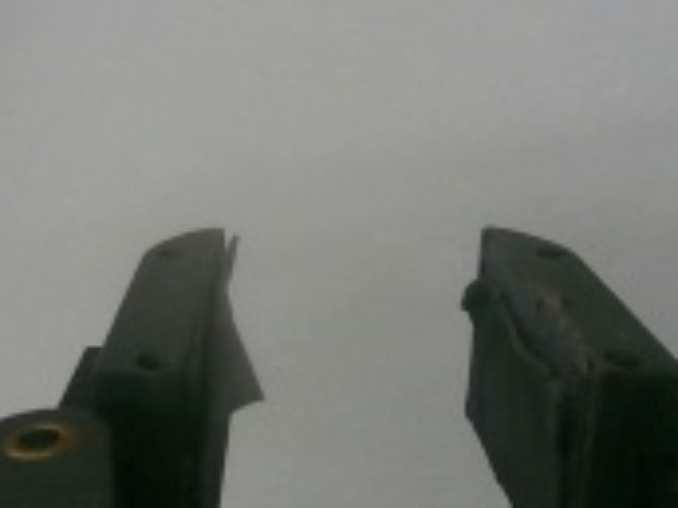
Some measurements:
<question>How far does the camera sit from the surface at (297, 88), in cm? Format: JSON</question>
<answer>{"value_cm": 22.0}</answer>
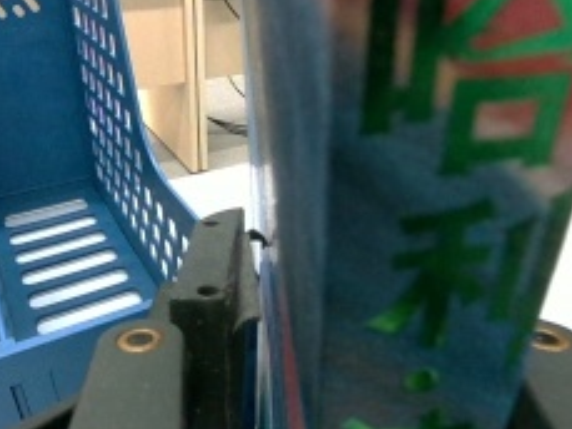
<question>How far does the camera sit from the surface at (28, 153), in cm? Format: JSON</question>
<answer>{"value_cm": 38.1}</answer>
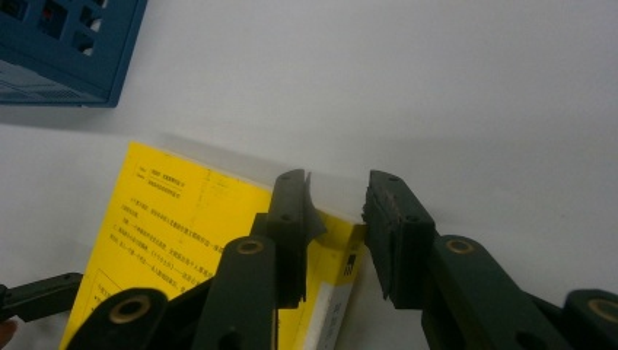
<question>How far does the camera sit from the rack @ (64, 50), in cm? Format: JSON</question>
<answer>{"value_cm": 19.6}</answer>
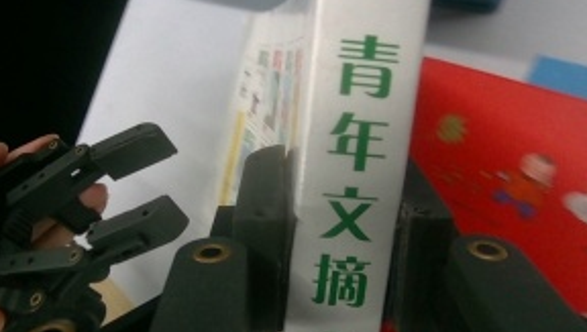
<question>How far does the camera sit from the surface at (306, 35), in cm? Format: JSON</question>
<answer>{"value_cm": 7.7}</answer>
